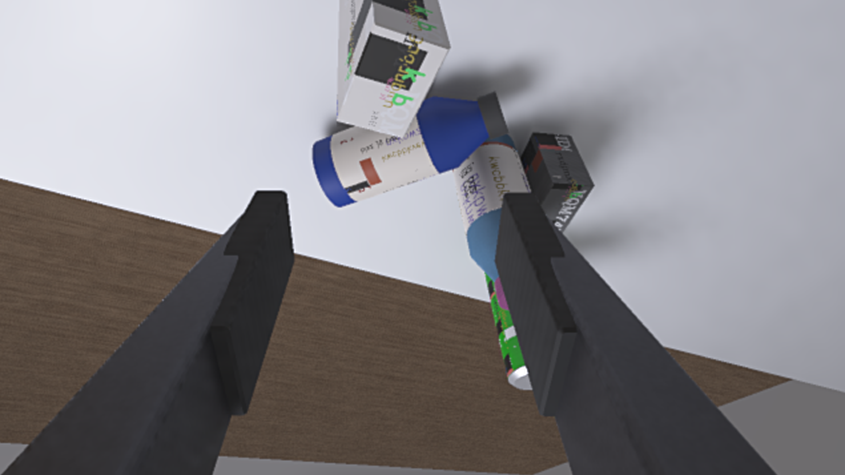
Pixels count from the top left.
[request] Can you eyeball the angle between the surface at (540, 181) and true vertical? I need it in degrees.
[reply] 0
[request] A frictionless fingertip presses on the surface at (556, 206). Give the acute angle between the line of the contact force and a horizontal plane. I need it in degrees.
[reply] 90
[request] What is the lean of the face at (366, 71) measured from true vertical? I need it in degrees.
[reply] 89
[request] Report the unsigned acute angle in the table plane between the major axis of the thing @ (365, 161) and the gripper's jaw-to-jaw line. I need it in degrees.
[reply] 23
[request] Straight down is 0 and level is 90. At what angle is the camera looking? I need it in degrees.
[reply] 53
